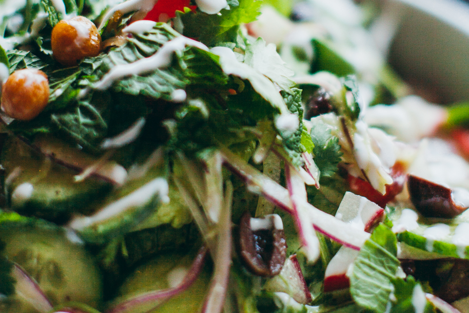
Q: How much length does the sliced radish at pixel [286, 204] have? Answer in a sentence.
A: It comes to about 0.046 m.
